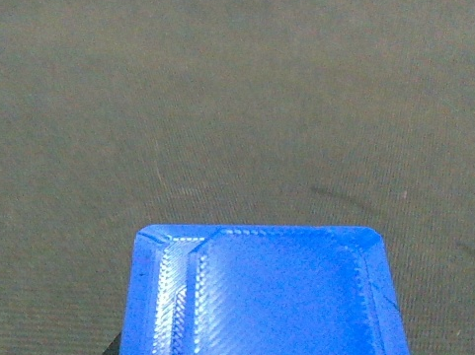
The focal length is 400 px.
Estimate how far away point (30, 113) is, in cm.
24.2
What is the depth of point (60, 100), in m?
0.25
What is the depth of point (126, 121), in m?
0.24
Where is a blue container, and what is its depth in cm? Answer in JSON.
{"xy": [263, 351], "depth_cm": 5.6}
